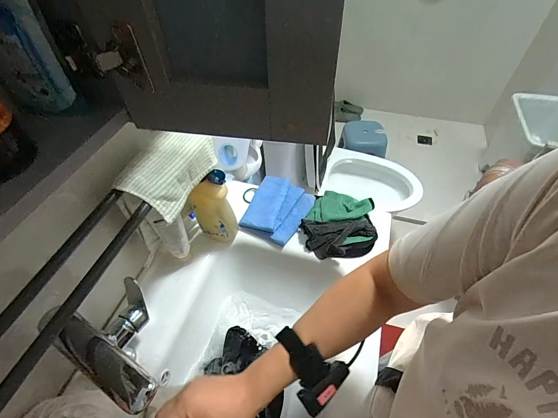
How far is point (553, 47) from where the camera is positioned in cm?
117.9

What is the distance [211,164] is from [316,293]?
0.346 meters

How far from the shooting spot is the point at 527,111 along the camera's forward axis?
136.5cm

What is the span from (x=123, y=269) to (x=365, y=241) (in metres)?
0.464

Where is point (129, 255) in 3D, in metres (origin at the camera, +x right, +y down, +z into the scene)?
(-0.266, 0.083, 0.537)

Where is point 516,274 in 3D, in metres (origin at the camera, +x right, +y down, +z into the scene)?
(0.172, 0.048, 0.217)

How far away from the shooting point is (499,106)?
150.6 cm

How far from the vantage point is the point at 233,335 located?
0.608 meters

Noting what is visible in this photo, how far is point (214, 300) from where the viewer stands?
65.4cm

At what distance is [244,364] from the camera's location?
55.5 cm

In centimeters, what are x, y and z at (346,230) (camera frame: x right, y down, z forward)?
(14.2, 4.5, 62.8)

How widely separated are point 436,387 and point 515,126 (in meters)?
1.759

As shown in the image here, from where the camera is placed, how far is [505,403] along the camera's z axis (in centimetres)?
20.1

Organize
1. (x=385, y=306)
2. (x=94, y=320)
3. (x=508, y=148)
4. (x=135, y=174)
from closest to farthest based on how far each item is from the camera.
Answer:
(x=385, y=306), (x=135, y=174), (x=94, y=320), (x=508, y=148)

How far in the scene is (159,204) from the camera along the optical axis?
1.339ft

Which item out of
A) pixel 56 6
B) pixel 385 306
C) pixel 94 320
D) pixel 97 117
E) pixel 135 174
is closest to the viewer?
pixel 56 6

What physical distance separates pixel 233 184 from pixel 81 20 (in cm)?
51.3

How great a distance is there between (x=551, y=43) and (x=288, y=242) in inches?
53.92

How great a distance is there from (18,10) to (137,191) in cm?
20.8

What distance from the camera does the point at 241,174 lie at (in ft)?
2.932

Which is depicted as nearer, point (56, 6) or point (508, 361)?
point (508, 361)

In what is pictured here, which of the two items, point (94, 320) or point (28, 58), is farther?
point (94, 320)

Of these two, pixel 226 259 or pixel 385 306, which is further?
pixel 226 259
